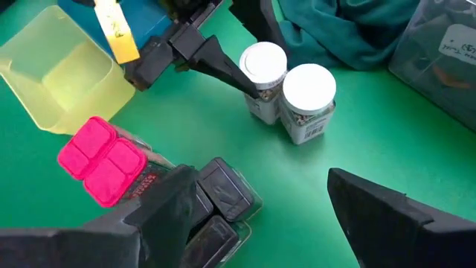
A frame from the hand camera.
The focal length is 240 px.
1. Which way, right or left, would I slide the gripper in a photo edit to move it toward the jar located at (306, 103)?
right
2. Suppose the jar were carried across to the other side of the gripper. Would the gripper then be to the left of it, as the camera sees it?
no
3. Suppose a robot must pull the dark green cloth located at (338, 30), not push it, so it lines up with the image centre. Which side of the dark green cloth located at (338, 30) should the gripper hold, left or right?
left
